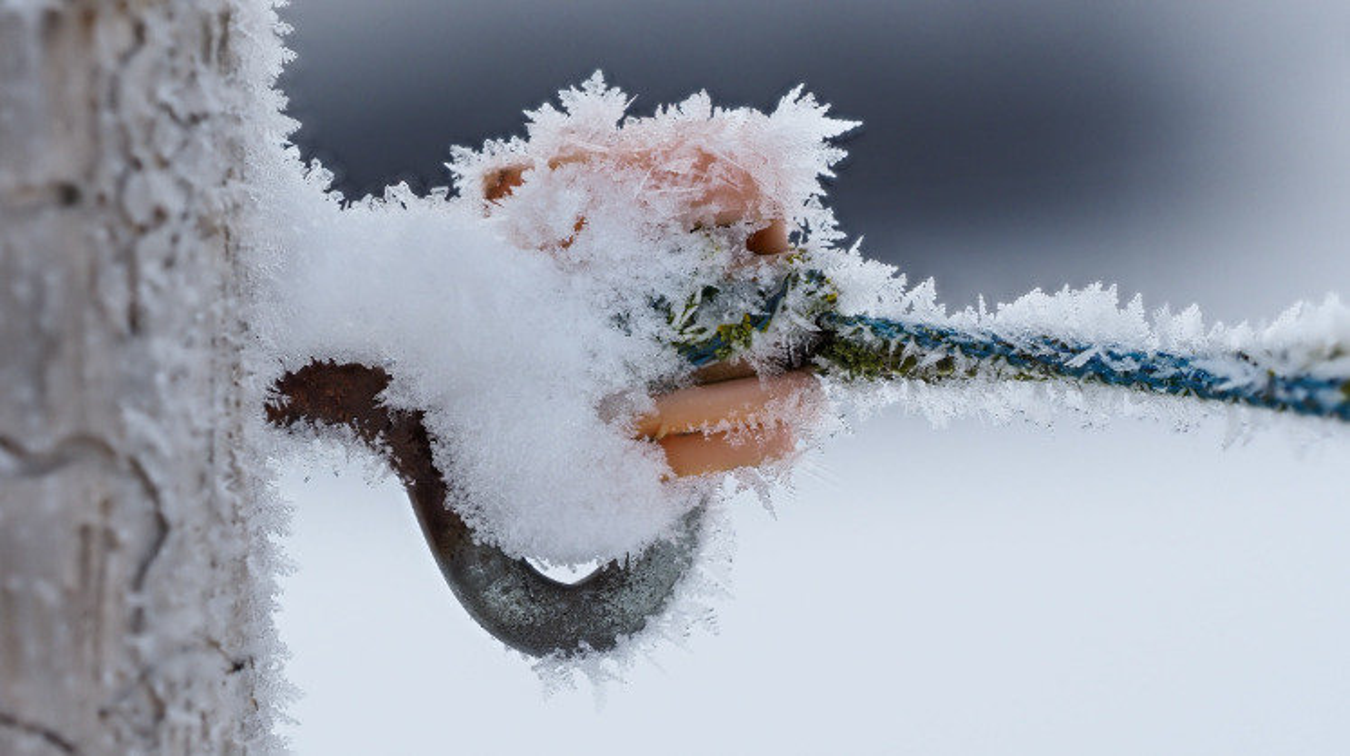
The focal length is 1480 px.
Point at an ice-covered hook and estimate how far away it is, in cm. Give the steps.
Location: (456, 547)
Opposite edges: (279, 380), (629, 633)
Span in pixels = sqrt((629 - 279)^2 + (633 - 380)^2) = 432 px
Physical span: about 5.1 cm
Distance = focal length * physical span / span in pixels = 1480 * 5.1 / 432 = 17.5 cm
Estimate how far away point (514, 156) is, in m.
0.173
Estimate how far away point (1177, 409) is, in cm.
14.7
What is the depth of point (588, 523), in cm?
17.0
